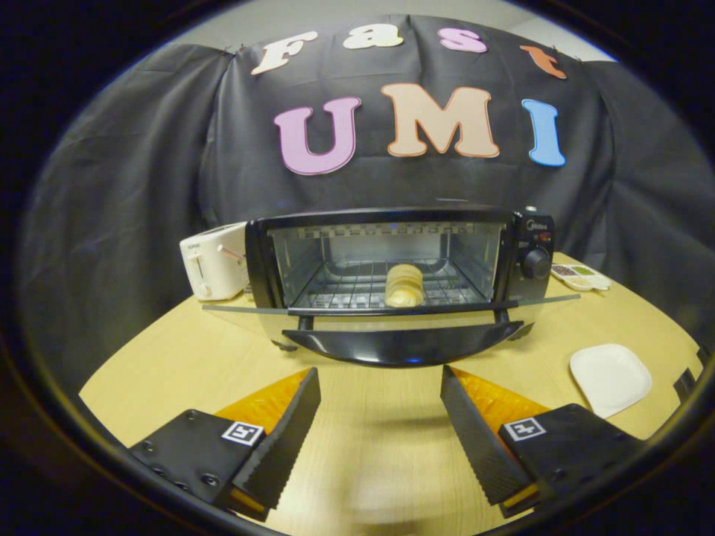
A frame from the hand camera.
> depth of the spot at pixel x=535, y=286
About 227 mm.
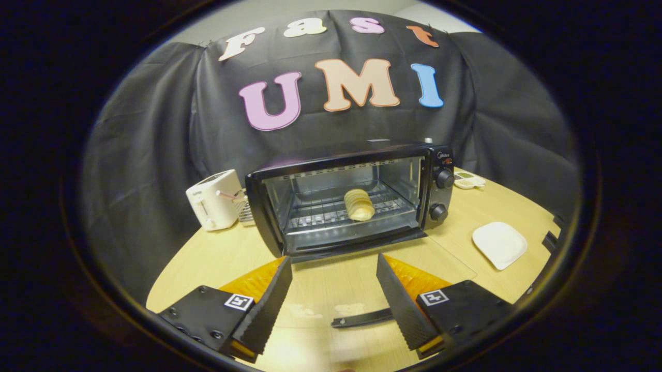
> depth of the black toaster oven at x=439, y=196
About 264 mm.
